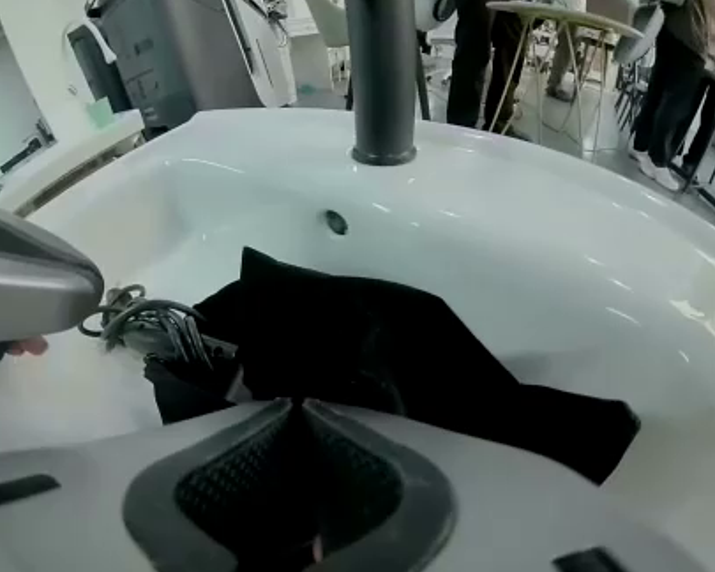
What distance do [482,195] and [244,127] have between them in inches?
9.79

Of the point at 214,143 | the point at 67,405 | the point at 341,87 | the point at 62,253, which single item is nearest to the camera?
the point at 62,253

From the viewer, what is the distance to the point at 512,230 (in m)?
0.132

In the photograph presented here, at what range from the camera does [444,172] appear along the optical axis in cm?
16.3

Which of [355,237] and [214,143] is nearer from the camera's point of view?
[355,237]

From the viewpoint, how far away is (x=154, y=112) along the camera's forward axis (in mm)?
754

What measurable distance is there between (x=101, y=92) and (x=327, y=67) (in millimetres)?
2126

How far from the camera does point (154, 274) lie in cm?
24.9

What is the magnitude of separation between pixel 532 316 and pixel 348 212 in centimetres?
11.9

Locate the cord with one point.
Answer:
(150, 327)

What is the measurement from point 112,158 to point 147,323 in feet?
2.143

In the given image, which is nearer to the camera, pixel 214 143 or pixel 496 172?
pixel 496 172

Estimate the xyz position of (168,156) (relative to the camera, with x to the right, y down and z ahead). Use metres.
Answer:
(-0.210, -0.149, 0.233)

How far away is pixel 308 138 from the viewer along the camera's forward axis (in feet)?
0.679

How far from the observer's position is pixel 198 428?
70 mm

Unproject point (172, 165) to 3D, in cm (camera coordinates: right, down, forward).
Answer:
(-20.1, -13.5, 23.2)

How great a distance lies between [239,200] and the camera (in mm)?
214

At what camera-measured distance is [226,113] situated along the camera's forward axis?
0.950 ft
